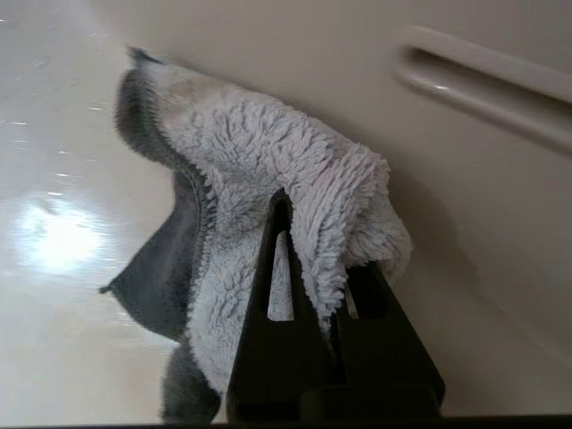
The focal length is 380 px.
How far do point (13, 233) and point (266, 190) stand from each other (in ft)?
0.54

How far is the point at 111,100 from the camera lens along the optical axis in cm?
20.0

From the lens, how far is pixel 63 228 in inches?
7.94

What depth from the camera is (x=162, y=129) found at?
0.476 ft

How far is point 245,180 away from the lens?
0.431 feet

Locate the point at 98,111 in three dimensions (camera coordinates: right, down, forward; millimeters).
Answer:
(-100, -55, 202)

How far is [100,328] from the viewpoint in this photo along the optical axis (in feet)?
0.64

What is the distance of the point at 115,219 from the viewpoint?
19.8 cm

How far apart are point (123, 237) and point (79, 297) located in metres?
0.04

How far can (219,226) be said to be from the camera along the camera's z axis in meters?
0.13

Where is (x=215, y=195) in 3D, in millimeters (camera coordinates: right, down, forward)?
(-25, -7, 135)

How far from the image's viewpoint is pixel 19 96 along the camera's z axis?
0.674 ft

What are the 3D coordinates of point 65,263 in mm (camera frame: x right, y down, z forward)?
(-117, 26, 201)

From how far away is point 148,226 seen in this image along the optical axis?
0.19m
